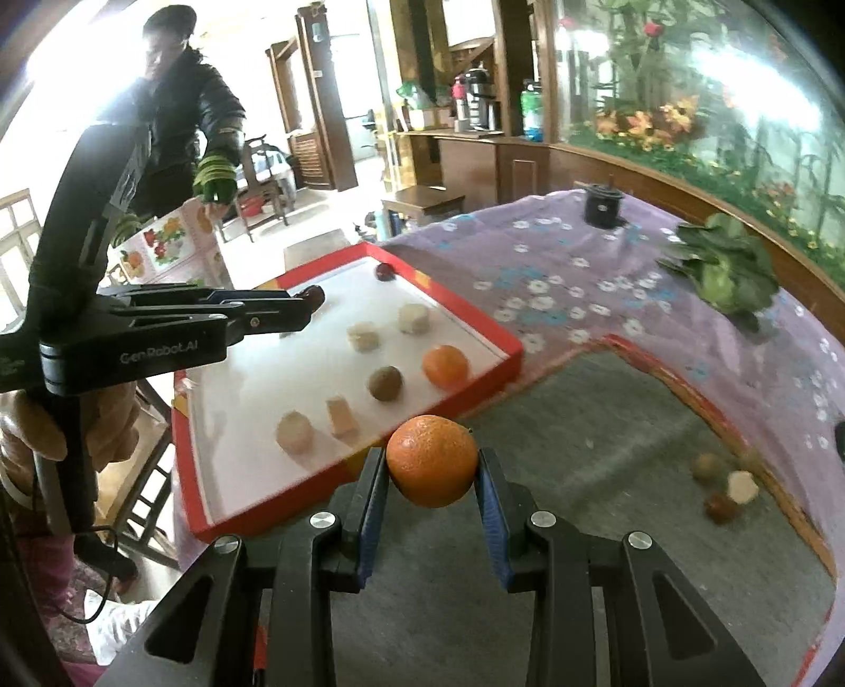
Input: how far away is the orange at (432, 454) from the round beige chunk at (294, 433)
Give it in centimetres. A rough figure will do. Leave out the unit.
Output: 14
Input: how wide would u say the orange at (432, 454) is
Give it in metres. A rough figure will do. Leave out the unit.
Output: 0.03
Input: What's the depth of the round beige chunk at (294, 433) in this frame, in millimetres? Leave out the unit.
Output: 206
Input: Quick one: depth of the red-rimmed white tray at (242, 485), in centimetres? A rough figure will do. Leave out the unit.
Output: 19
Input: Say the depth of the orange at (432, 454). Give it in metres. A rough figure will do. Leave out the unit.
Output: 0.10
